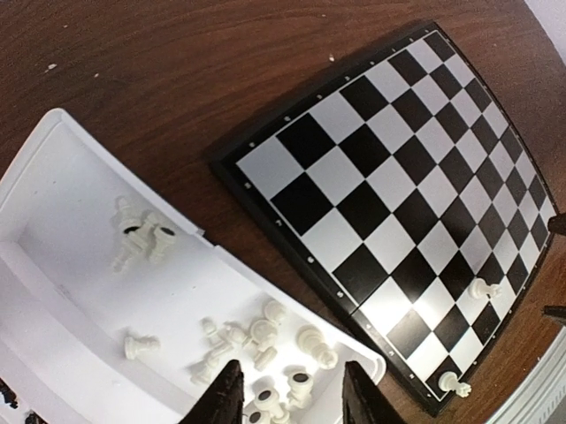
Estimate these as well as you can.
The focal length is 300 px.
Operator: How much approach distance remains between the fingertips and the white pawn located at (448, 382) (cm)? Tell me briefly.
Robot: Around 6.4 cm to go.
Operator: With depth held fixed, what translation aligns the gripper with the white pawn located at (448, 382) (cm)? Answer in a sentence.
Robot: Translate 12.8 cm to the right and 11.6 cm down.
Operator: Where is the board located at (395, 185) relative to my fingertips, in my own frame (cm)? Reply in plain English.
Robot: 7.5 cm to the right, 2.4 cm up and 14.2 cm forward to reach the board located at (395, 185).
Operator: Is the white tray located at (69, 311) less than 13 cm from the gripper's fingertips? Write 1 for yes and 0 for no.
Robot: 0
